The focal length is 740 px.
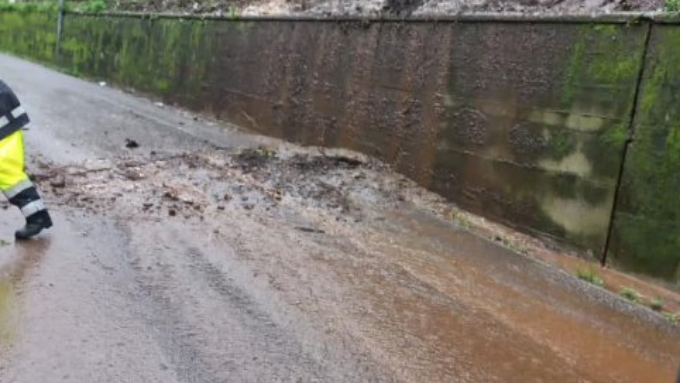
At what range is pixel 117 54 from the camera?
2067cm

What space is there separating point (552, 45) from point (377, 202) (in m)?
2.62

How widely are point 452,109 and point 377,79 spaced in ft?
6.04

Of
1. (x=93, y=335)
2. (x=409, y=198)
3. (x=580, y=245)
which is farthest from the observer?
(x=409, y=198)

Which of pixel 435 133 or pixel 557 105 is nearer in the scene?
pixel 557 105

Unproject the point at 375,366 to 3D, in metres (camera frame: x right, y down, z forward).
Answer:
(0.21, 1.00, 4.25)

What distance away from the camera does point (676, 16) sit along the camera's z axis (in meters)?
6.38

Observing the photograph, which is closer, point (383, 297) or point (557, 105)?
point (383, 297)

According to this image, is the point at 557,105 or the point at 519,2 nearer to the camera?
the point at 557,105

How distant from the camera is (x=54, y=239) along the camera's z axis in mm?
6184

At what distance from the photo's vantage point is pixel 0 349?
4067 millimetres

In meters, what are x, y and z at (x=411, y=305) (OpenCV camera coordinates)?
(0.51, 0.82, 5.34)

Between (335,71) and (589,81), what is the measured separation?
514 centimetres

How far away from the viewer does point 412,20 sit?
9695 millimetres

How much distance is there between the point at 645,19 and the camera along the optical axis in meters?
6.60

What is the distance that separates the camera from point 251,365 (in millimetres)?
4120

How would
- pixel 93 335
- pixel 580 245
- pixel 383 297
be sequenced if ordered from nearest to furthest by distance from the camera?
pixel 93 335 < pixel 383 297 < pixel 580 245

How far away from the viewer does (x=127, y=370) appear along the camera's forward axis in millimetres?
3910

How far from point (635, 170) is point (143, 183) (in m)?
5.21

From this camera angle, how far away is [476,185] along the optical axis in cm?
839

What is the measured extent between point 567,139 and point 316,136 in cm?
542

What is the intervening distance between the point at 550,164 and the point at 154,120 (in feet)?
28.6

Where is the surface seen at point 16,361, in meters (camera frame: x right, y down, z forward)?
(-1.70, 0.89, 3.94)
